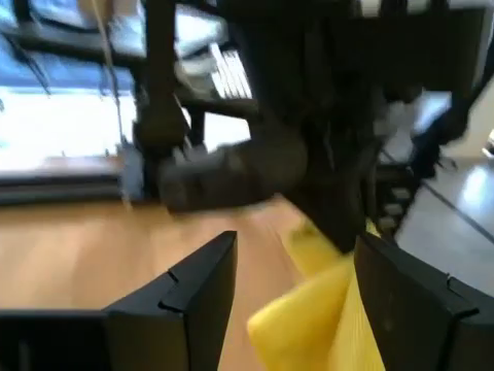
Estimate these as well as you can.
Operator: Report the horizontal and vertical correction that brings the gripper in line with the yellow towel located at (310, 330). I need it in inches. Leave out the unit. Use signs: + is right and down.
Robot: 0.5, 3.2
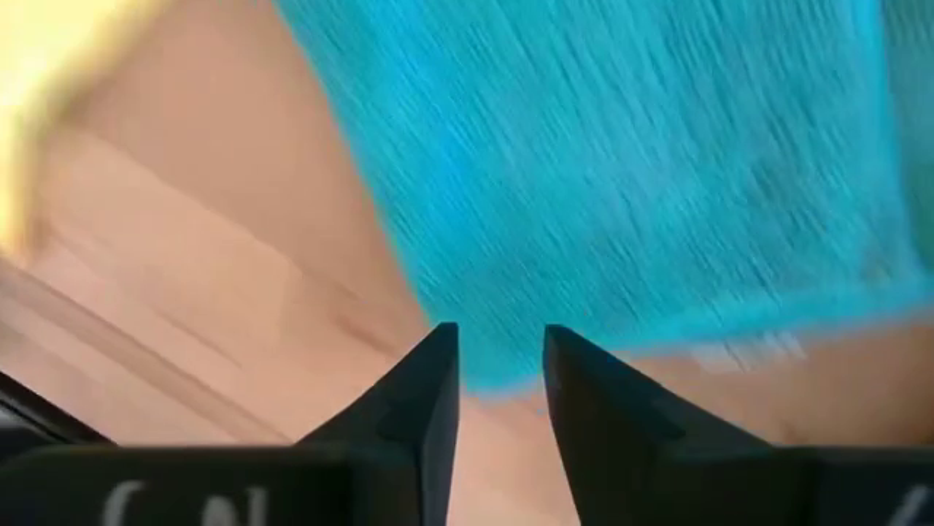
Operator: Report the horizontal and vertical correction that brings the gripper in line with the yellow towel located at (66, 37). I need it in inches. Leave out the unit. Use signs: + is right and down.
Robot: -6.3, -2.9
